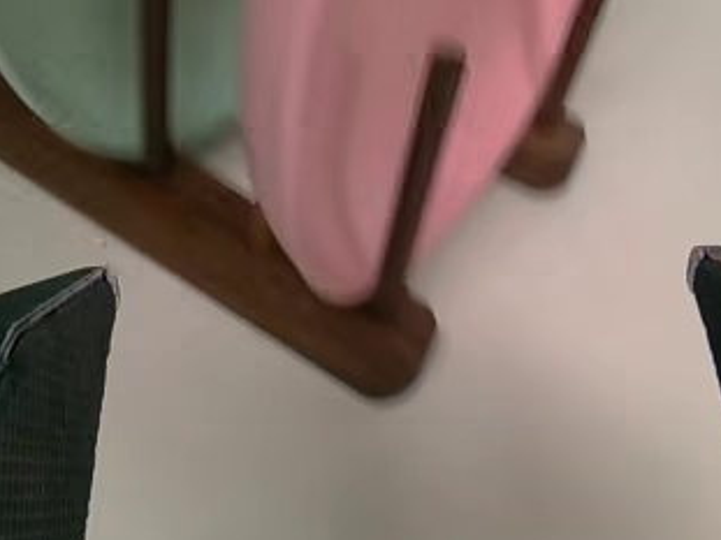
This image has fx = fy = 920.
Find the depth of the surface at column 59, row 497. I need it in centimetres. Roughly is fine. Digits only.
8
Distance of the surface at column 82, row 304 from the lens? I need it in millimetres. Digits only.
85
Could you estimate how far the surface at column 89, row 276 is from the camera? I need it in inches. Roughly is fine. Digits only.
3
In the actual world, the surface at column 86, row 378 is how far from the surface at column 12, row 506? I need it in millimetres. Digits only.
20
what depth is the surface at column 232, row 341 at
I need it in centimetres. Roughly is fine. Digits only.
24
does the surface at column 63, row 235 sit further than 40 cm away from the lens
no
